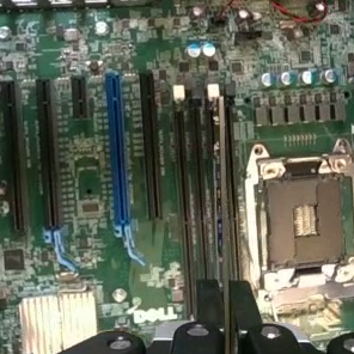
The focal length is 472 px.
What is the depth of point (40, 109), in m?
0.279
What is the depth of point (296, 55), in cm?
30.4
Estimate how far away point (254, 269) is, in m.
0.297
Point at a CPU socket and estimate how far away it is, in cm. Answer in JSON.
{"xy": [306, 220], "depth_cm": 30.2}
